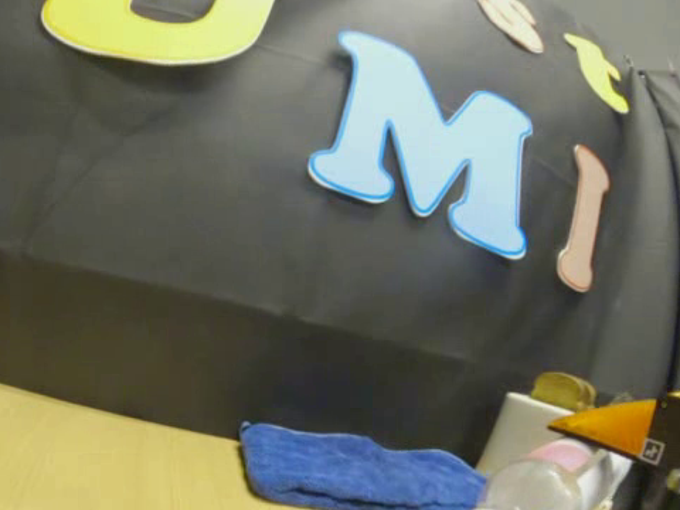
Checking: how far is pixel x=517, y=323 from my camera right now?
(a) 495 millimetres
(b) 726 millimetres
(b) 726 millimetres
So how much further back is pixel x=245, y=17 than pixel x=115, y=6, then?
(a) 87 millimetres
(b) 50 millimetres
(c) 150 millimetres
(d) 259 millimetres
(a) 87 millimetres
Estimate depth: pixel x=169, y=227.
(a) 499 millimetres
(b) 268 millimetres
(a) 499 millimetres
